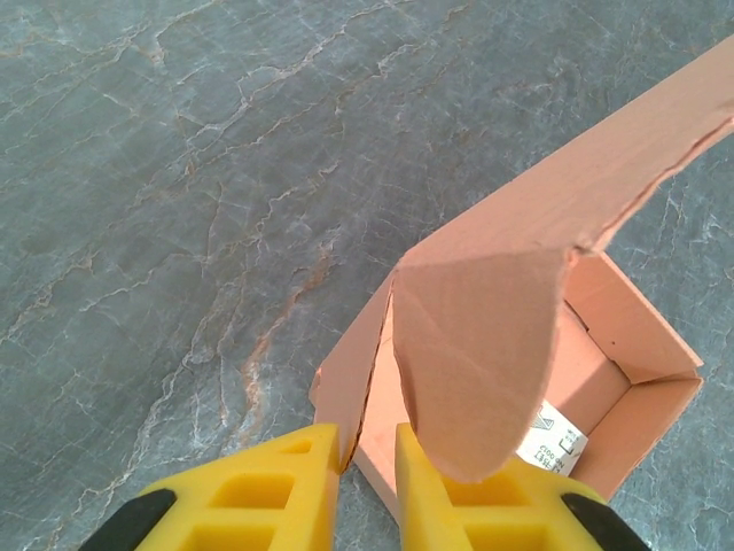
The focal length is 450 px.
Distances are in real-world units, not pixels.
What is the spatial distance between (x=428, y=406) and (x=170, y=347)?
0.166 metres

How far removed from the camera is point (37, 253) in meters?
0.206

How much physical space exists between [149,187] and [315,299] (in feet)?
0.338

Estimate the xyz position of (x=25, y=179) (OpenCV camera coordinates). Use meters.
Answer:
(-0.164, -0.047, 0.218)

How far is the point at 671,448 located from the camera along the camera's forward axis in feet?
0.770

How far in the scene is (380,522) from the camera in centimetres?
19.3

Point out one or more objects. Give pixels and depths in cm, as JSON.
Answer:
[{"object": "rounded ear", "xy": [482, 344], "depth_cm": 5.6}, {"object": "lid", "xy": [642, 149], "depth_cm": 6.0}]

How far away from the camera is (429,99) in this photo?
294mm

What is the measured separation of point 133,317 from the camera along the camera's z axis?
0.204 metres

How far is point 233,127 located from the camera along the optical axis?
0.254 m

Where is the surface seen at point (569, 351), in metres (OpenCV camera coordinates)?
(0.111, 0.040, 0.239)

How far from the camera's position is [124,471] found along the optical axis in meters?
0.181

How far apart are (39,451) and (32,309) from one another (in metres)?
0.061

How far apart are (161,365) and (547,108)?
0.963ft

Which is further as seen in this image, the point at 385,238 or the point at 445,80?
the point at 445,80

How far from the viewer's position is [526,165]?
29.0 cm

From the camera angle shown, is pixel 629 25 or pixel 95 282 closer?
pixel 95 282

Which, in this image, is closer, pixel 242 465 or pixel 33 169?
pixel 242 465
